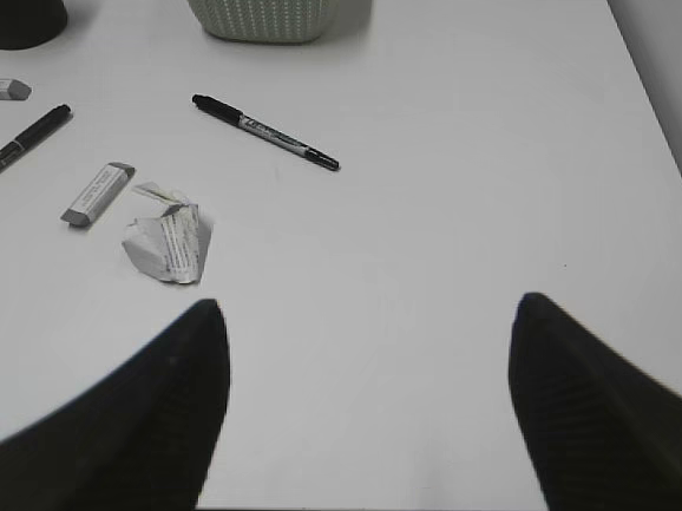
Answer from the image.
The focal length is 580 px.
<question>How far is the pen at pixel x=266, y=132 from my fingertips?</question>
<answer>I'd put it at 363mm.</answer>
<question>Am I, at my fingertips, closer than 400mm to the waste paper at pixel x=170, y=244?</question>
<answer>yes</answer>
<question>The gripper tips — how far from the eraser at pixel x=96, y=191?</question>
<answer>Around 352mm, I'd say.</answer>
